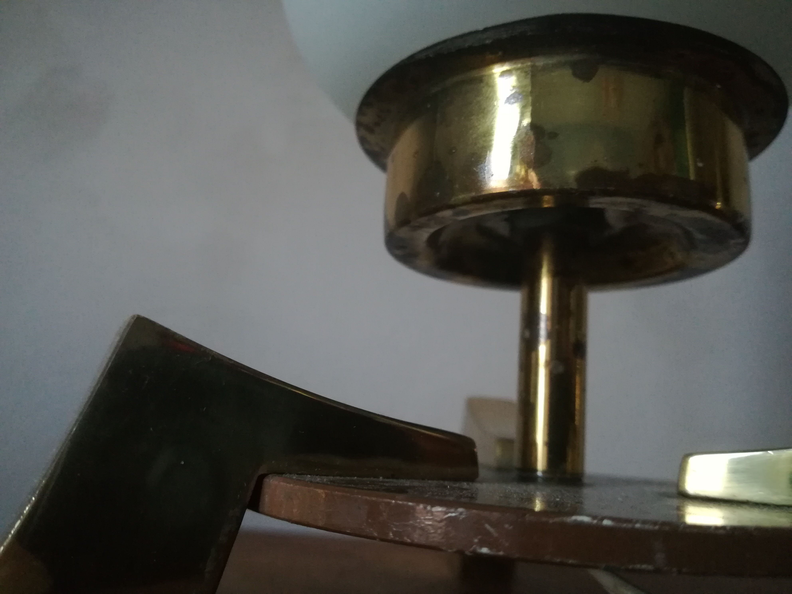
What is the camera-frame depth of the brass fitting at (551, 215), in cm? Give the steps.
Edge pixels: (571, 14), (571, 478)
Real size across the view ≈ 10.1 cm
Size in pixels = 478 - 14 = 464 px
Focal length ≈ 590 px
Depth = focal length * real size / size in pixels = 590 * 10.1 / 464 = 12.8 cm
